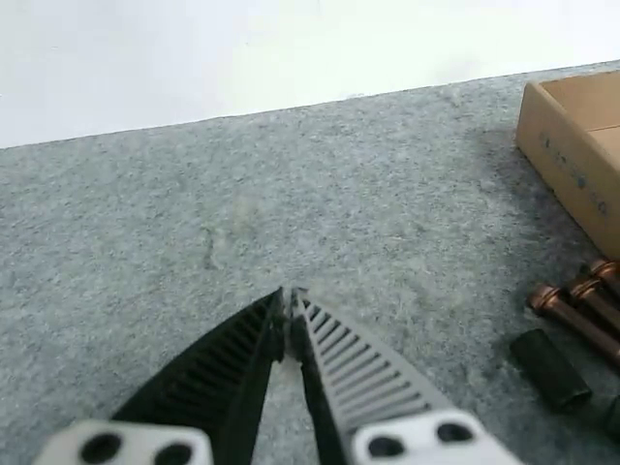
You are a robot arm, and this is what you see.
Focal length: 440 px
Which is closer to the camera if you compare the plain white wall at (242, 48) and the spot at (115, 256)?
The spot at (115, 256) is closer to the camera.
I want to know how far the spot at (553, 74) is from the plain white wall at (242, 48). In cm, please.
approx 30.7cm
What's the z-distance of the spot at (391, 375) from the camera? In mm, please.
Roughly 90mm.
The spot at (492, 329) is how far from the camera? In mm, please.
The spot at (492, 329) sits about 230mm away.
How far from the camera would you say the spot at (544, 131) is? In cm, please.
Its depth is about 30.3cm.
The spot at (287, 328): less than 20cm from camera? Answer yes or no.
yes
